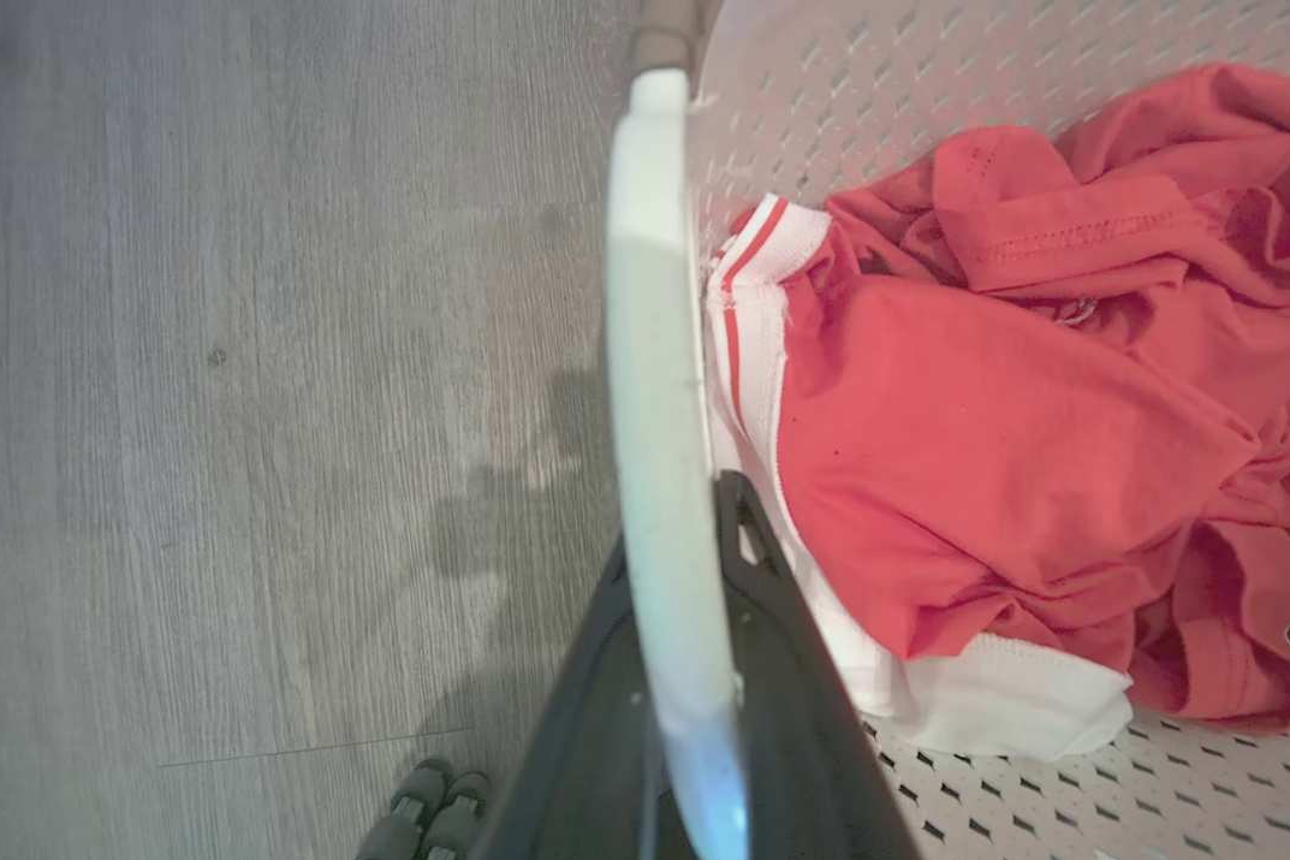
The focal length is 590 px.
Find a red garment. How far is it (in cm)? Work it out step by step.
Pixel: (1083, 437)
Opposite edges: (1050, 646), (1167, 80)
Size in pixels = sqrt((1167 - 1050)^2 + (646 - 80)^2) = 578 px
Actual size: about 17.5 cm
Distance = focal length * actual size / size in pixels = 590 * 17.5 / 578 = 17.9 cm
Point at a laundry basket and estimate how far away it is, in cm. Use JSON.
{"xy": [843, 79], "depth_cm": 14.7}
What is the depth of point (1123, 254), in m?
0.16
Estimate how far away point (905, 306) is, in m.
0.17
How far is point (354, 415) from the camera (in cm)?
34.0
